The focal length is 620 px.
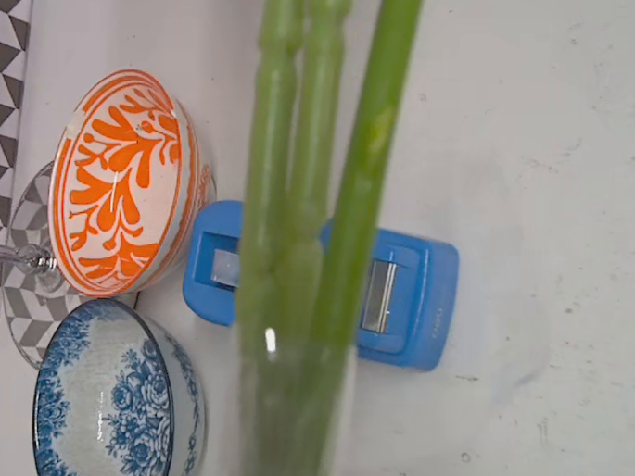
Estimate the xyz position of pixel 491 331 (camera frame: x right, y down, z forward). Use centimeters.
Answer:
(6.6, 3.5, 25.9)

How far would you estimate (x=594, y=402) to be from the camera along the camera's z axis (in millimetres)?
237

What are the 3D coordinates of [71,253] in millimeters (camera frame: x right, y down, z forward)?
(-143, 10, 344)

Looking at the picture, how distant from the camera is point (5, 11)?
20.19 inches

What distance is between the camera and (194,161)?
32.3cm

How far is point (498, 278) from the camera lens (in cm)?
26.0

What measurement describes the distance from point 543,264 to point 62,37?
0.381 metres

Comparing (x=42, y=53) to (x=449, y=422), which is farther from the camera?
(x=42, y=53)

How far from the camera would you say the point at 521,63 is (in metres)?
0.266

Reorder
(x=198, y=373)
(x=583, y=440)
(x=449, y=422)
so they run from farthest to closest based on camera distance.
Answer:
(x=198, y=373), (x=449, y=422), (x=583, y=440)

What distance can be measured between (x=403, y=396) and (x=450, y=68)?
0.133 m

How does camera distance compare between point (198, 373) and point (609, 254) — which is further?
point (198, 373)

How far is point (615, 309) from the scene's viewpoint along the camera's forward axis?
238 millimetres

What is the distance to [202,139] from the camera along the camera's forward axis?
0.369 metres

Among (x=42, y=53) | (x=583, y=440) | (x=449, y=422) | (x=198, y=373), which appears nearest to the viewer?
(x=583, y=440)

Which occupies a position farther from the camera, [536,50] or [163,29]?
[163,29]

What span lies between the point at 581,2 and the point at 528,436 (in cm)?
15.5

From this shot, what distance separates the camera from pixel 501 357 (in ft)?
0.840

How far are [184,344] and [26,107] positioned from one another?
0.262 meters

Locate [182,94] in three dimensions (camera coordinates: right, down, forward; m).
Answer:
(-0.085, -0.083, 0.383)

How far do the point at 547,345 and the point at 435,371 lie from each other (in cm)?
4.4

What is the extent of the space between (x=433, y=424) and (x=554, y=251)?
0.080 m

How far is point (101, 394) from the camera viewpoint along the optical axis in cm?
35.5
